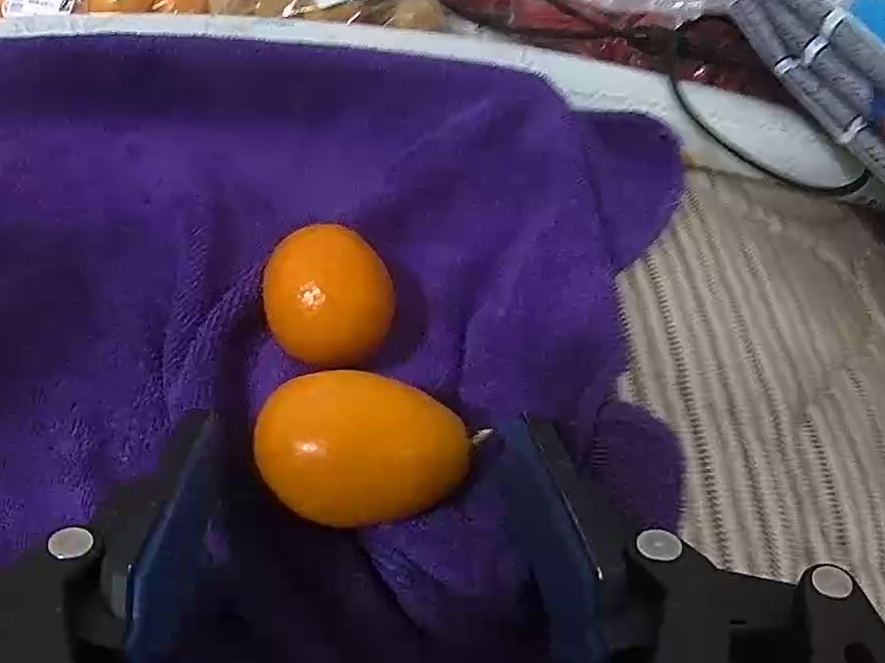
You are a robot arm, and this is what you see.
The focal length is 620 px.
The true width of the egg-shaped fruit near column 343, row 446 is 4.2 centimeters.
